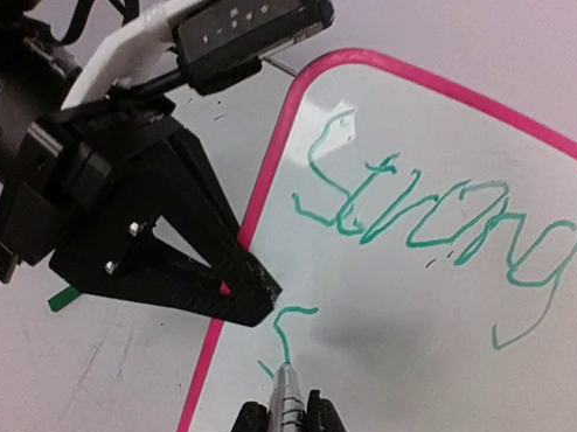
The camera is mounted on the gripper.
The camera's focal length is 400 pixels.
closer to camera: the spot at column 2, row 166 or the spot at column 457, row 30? spot at column 2, row 166
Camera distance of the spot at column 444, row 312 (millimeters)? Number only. 149
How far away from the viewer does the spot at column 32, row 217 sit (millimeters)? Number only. 108
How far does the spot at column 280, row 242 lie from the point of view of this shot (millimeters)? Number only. 157
